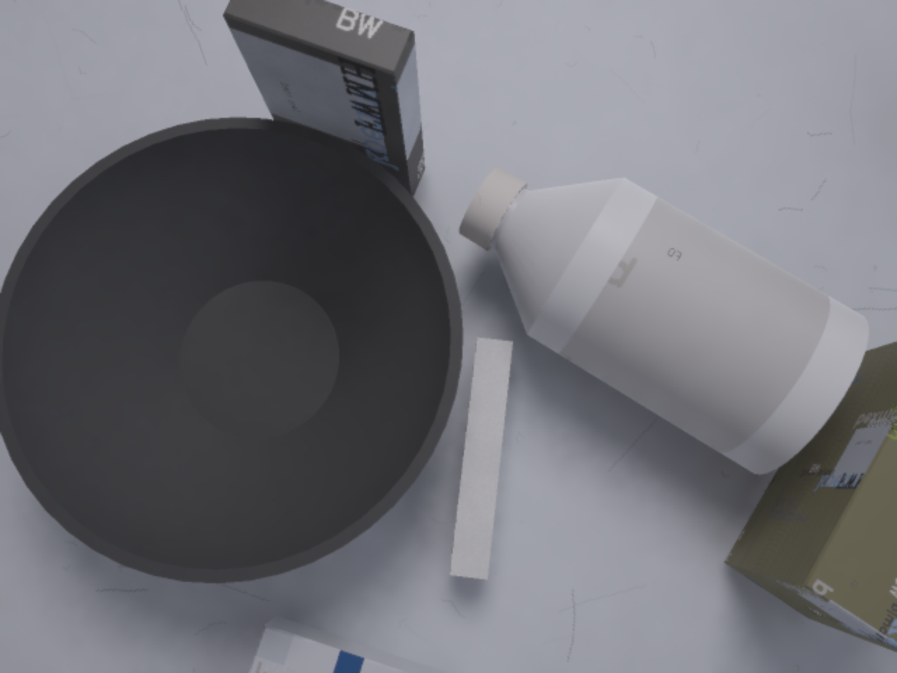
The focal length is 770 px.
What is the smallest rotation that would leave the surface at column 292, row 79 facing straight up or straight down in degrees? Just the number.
90
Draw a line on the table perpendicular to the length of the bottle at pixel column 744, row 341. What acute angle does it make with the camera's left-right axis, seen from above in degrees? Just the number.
57
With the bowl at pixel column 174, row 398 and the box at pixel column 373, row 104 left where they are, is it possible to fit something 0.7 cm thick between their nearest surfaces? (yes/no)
No
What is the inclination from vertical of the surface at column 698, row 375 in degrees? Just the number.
50
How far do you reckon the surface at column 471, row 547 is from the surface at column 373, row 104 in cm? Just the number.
16.4
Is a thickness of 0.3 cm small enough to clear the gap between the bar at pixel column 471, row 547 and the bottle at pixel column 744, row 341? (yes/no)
Yes
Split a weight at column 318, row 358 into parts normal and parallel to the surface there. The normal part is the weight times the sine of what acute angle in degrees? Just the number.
90
